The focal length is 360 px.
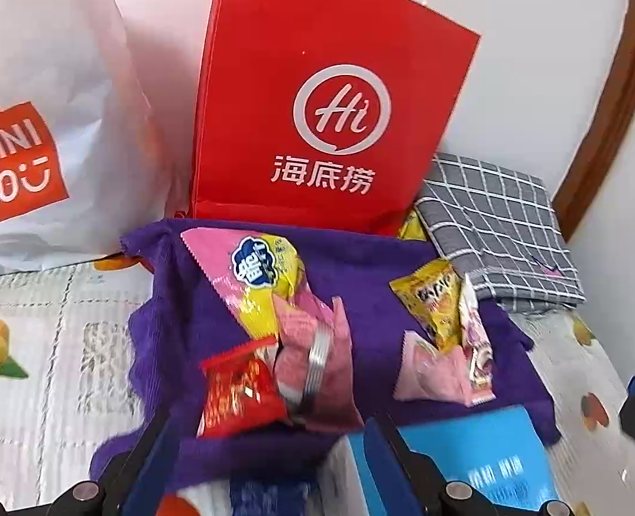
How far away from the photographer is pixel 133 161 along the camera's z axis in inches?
10.00

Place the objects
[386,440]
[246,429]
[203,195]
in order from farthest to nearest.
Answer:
1. [203,195]
2. [246,429]
3. [386,440]

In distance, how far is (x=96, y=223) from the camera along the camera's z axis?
10.02 inches

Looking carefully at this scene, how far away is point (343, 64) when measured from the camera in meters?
0.260

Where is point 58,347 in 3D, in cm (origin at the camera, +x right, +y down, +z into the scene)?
(-18.6, 5.8, 20.8)

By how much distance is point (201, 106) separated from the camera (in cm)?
25.7

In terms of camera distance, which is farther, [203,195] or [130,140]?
[203,195]

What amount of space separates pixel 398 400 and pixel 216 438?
0.489 ft

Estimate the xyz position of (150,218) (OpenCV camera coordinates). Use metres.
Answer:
(-0.146, -0.039, 0.300)

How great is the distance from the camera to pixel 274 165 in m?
0.309

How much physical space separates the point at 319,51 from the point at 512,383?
326 millimetres

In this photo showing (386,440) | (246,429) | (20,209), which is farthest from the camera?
(20,209)

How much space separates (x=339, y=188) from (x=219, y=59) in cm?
16.1

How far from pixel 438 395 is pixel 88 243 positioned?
31.5 centimetres

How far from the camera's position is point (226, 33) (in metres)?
0.221

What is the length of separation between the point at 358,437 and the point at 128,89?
28.0 centimetres

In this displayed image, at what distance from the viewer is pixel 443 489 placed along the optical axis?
6.9 cm

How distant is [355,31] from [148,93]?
0.739 ft

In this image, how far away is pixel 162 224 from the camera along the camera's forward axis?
0.282 m

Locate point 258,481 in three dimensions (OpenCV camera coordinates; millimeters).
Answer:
(-31, 124, 173)

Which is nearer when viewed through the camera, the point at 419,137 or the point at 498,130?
the point at 419,137

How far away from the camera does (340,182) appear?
0.336m

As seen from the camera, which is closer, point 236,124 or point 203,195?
point 236,124
